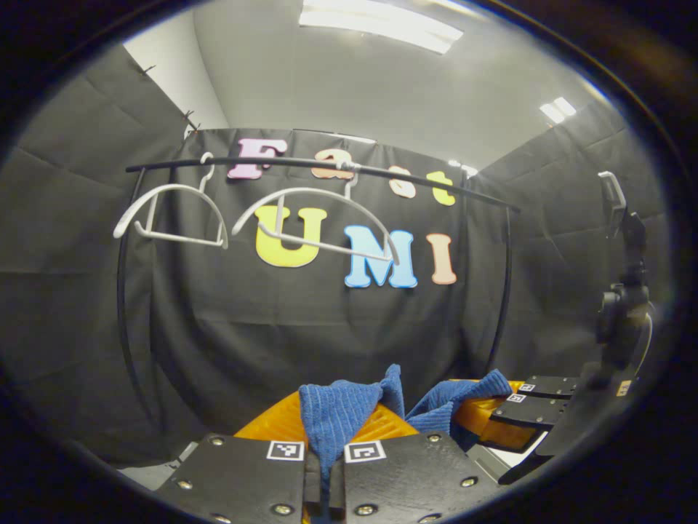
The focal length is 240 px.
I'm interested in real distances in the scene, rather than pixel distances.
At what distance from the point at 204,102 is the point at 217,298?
2209 millimetres

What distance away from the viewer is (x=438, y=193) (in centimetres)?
118.8

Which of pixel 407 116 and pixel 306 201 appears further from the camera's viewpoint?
pixel 407 116

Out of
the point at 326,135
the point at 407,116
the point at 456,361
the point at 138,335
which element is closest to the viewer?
the point at 138,335

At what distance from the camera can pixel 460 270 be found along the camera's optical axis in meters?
1.103

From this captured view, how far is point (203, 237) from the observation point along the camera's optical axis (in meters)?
0.928

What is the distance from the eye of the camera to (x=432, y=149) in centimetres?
238.2

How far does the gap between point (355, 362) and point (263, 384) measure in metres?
0.417

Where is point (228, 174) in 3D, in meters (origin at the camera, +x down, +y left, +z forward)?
(-0.528, 0.613, 1.019)

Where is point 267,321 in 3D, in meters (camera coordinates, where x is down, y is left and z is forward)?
(0.277, 0.330, 0.881)

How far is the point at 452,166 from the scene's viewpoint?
52.14 inches

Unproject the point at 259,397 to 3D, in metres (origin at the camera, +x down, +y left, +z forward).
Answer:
(0.685, 0.372, 0.809)

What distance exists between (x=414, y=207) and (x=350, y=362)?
0.886 meters

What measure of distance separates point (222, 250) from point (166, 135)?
862mm

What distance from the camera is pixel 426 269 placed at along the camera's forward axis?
106.6 cm

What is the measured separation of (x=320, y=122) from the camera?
2.214 meters

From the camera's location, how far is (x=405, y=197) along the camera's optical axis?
1.121 m

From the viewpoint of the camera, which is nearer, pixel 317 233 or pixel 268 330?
pixel 268 330

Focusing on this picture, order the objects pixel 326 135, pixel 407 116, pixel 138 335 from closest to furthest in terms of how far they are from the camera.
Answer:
pixel 138 335, pixel 326 135, pixel 407 116

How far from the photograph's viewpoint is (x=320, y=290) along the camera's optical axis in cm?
95.4

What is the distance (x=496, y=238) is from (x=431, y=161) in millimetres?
662

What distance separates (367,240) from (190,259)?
0.830 metres

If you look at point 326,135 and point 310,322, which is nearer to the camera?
point 310,322
